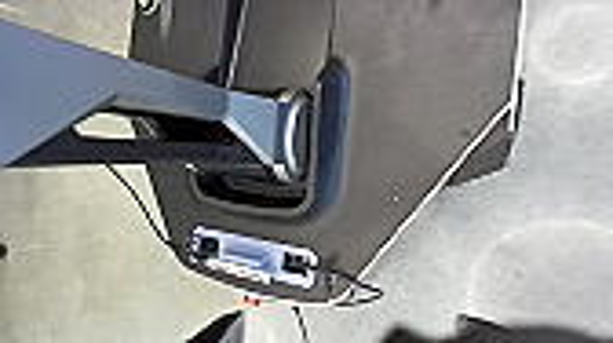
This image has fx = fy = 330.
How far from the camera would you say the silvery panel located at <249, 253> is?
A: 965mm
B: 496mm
B

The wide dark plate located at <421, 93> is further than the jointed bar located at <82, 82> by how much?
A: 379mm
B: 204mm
B

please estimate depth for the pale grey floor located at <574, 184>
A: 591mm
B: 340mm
A

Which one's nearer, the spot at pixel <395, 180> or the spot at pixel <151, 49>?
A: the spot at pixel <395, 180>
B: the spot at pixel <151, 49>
A

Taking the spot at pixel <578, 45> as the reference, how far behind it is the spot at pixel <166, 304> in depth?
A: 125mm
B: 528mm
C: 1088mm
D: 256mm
B

